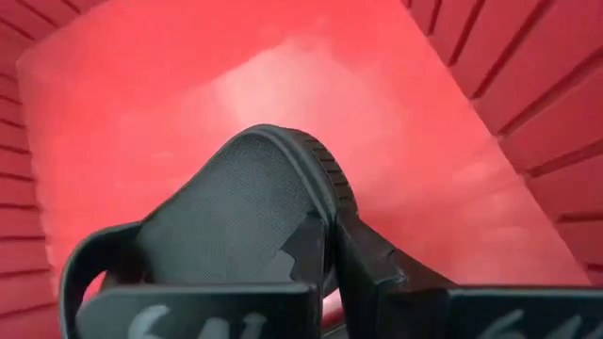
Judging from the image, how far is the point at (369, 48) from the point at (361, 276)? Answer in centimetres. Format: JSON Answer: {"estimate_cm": 23.5}
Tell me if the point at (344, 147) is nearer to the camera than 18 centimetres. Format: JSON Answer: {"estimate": false}
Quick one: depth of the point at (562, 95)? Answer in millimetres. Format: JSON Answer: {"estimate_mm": 150}
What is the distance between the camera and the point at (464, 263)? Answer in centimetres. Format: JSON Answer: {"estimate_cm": 21.0}
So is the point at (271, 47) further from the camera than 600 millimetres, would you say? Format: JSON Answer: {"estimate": false}
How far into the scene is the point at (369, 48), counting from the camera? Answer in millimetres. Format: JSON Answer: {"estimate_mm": 260}
